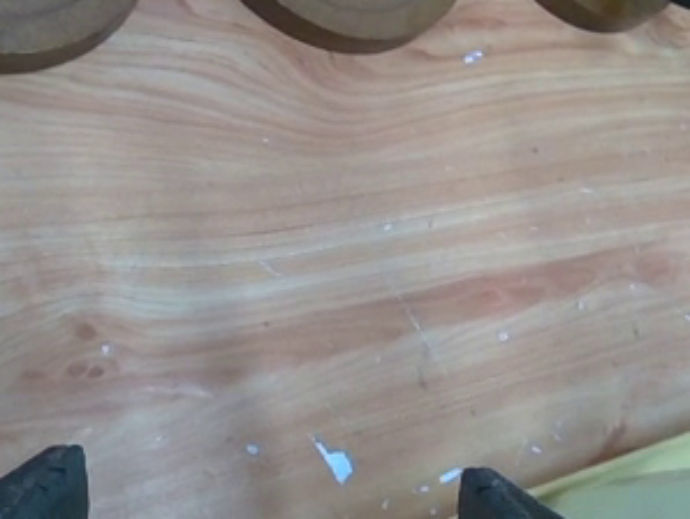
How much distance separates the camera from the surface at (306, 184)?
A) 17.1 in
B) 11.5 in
B
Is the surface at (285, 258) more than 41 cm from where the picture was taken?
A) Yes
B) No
B
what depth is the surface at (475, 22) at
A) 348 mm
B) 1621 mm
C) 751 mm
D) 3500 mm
A
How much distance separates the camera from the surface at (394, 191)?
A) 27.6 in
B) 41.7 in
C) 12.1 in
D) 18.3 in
C
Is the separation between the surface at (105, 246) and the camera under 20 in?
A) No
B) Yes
B
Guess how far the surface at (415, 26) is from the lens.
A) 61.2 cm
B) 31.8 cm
B
